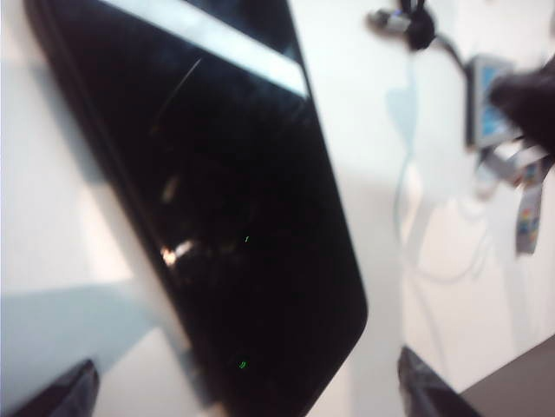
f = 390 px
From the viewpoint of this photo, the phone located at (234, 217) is 121mm away.
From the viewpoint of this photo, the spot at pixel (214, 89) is 113mm away.
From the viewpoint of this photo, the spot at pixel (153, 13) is 100mm away.
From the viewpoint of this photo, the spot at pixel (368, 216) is 201mm away.
